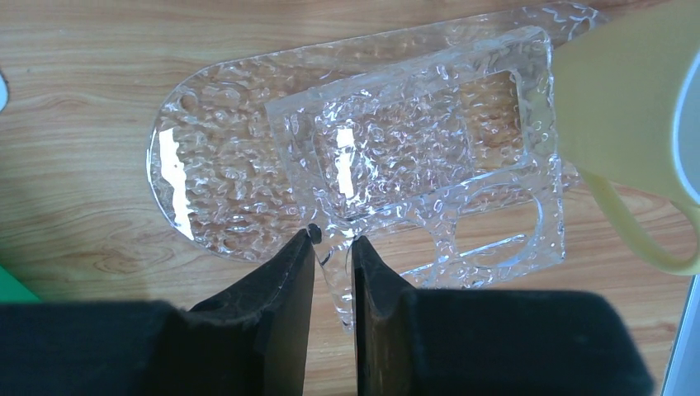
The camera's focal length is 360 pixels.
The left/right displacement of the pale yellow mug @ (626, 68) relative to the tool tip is 0.110 metres right.
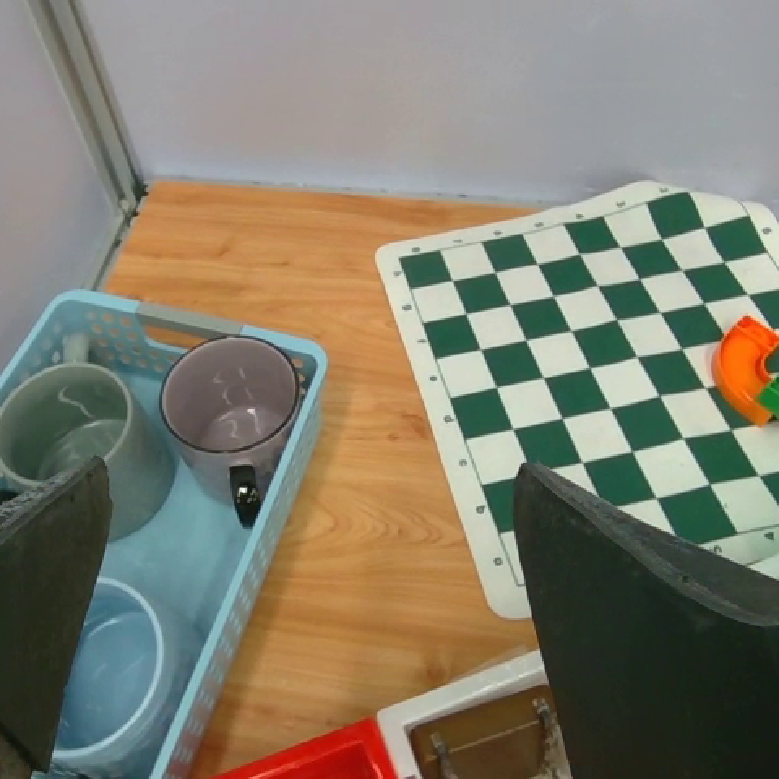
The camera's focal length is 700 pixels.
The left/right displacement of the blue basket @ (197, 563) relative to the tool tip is 0.080 metres left.
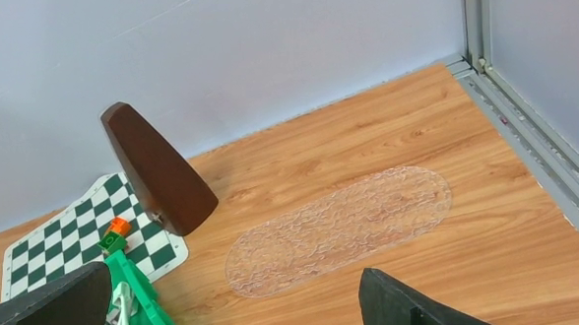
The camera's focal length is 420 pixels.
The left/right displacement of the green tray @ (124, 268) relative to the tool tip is 0.150 metres left.
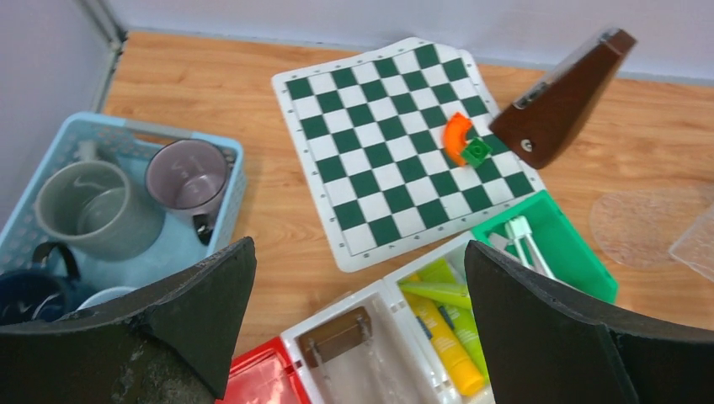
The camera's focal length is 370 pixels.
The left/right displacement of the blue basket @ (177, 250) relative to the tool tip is 0.234 metres left.
